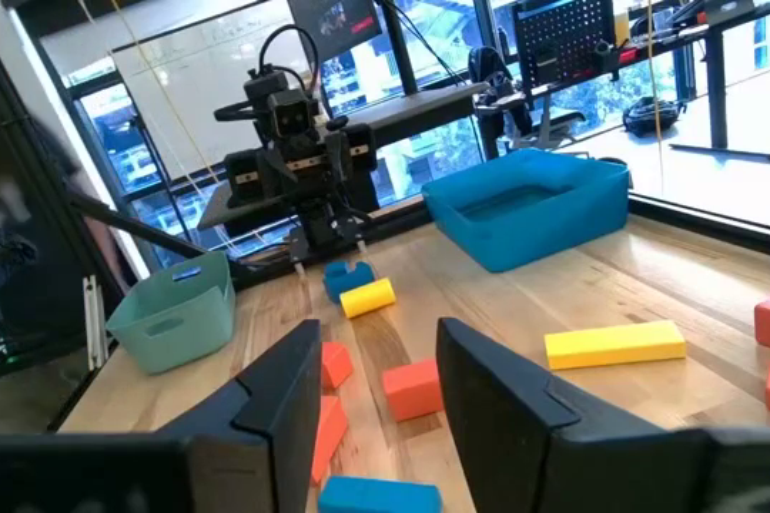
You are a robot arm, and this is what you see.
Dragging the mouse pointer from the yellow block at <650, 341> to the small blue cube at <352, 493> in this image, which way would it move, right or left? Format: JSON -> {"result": "left"}
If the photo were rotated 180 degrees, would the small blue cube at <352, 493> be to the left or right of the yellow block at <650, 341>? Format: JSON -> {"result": "right"}
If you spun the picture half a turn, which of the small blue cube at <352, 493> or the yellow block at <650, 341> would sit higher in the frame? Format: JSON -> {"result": "the small blue cube"}
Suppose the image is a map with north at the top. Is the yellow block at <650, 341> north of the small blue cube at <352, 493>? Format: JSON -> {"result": "yes"}
